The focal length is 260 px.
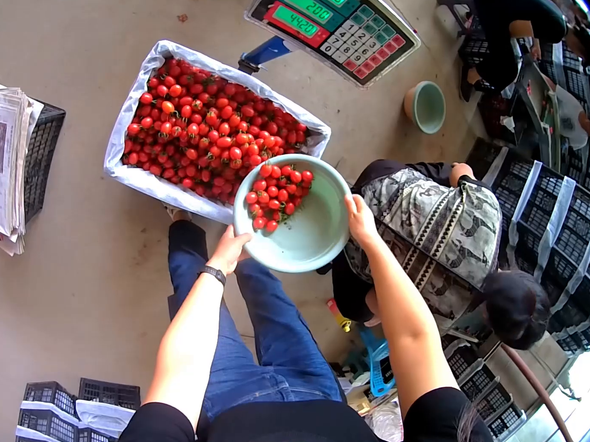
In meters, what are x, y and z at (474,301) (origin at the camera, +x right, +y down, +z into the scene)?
(0.468, 0.196, 0.529)

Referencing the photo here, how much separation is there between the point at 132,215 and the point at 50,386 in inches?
70.92

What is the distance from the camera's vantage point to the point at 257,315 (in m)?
0.689

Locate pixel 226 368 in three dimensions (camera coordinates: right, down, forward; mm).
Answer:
(-130, 306, 463)

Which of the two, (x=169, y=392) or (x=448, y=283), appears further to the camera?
(x=448, y=283)

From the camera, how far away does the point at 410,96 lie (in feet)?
3.589

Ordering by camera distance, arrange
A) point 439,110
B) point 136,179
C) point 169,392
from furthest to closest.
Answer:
point 439,110, point 136,179, point 169,392

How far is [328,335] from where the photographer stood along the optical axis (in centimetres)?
196.8

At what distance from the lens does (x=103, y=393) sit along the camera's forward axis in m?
1.193

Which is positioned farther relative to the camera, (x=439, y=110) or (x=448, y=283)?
(x=439, y=110)

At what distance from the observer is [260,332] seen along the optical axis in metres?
0.646

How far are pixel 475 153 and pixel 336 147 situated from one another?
1172 mm

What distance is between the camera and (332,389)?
503 mm

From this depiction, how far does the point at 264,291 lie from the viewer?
74.4cm

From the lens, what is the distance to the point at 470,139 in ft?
4.869

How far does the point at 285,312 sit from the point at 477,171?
1703mm

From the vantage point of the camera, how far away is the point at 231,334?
551 mm

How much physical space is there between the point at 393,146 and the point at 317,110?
1.634 ft

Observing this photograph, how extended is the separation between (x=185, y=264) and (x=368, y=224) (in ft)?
1.570

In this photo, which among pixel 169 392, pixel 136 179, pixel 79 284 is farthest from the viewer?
pixel 79 284

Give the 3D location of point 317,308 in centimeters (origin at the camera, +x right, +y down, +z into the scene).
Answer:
(16.4, 59.7, 172.6)

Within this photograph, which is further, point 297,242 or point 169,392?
point 297,242

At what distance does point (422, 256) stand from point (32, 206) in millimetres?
1315
